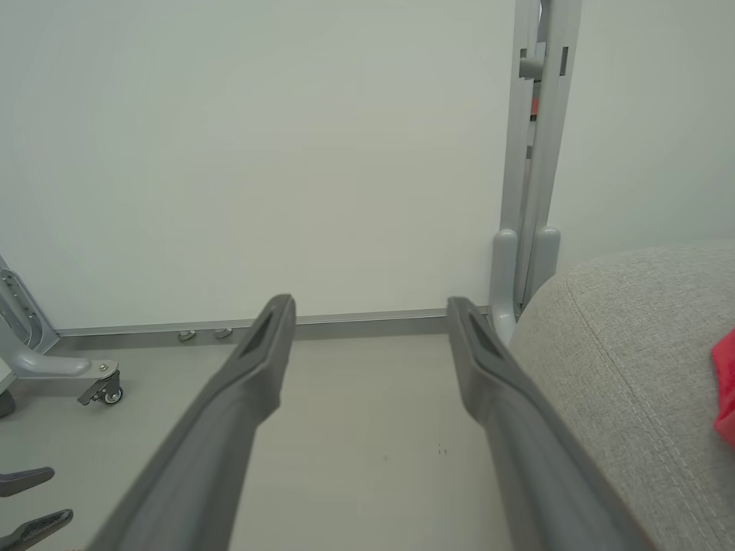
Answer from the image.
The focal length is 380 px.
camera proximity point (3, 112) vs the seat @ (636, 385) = seat @ (636, 385)
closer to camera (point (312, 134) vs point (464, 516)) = point (464, 516)
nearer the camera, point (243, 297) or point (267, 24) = point (267, 24)
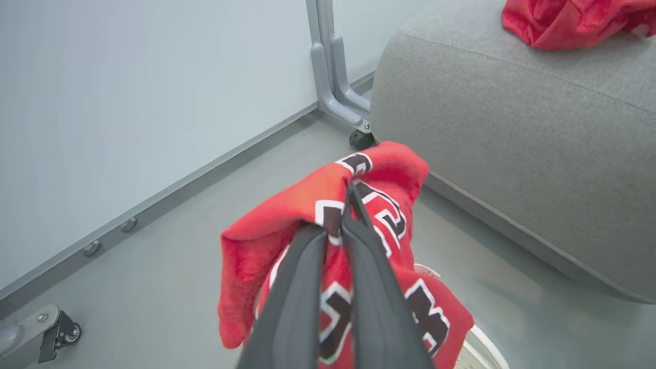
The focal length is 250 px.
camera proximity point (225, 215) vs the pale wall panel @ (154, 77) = pale wall panel @ (154, 77)
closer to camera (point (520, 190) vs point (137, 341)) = point (520, 190)
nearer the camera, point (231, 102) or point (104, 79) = point (104, 79)
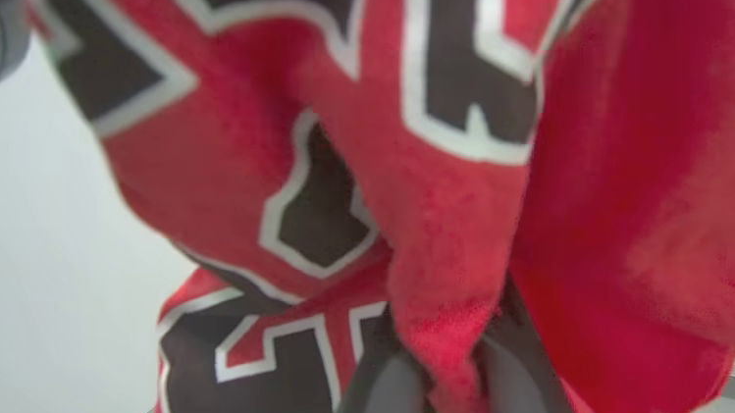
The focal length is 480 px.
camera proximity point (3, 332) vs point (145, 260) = point (3, 332)
